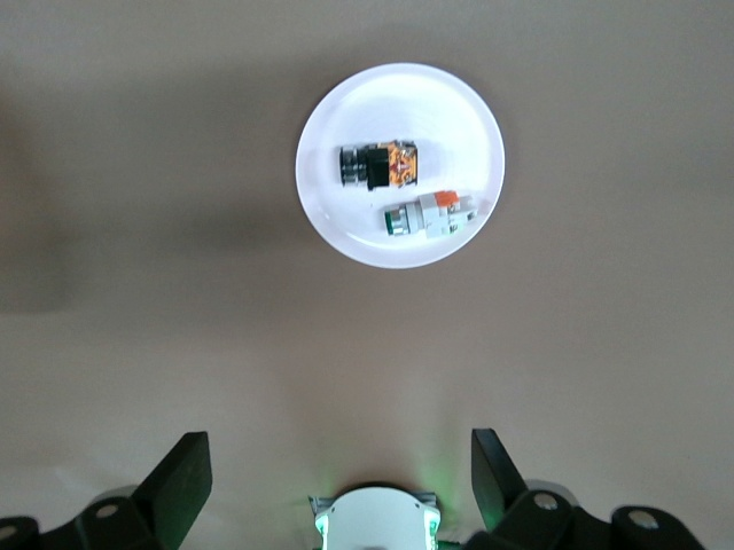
Q: Which direction, left or right, aligns the end effector with the plate near (411, 102)?
A: Right.
Q: How much more forward travel do the fingers need to be level with the plate near (411, 102)?
A: Approx. 23.6 centimetres.
Q: Find the gripper-frame vertical offset from the pointing axis to the plate near (411, 102).
A: 18.2 centimetres up.
